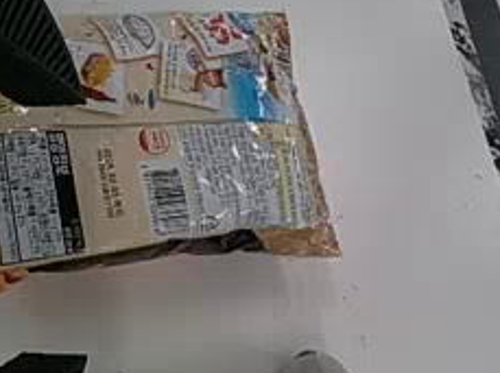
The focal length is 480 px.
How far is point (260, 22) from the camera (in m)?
0.296
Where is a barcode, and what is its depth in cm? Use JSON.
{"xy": [171, 219], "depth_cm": 23.2}
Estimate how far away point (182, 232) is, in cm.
23.5
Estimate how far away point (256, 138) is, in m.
0.266
